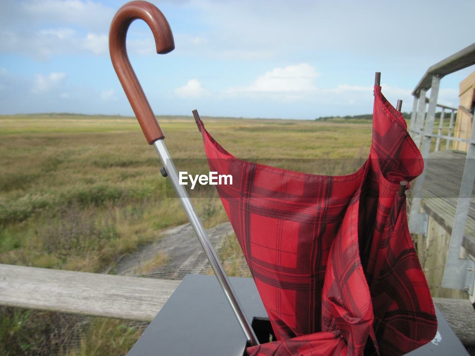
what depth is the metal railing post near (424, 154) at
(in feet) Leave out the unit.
10

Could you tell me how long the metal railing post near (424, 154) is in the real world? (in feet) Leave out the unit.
4

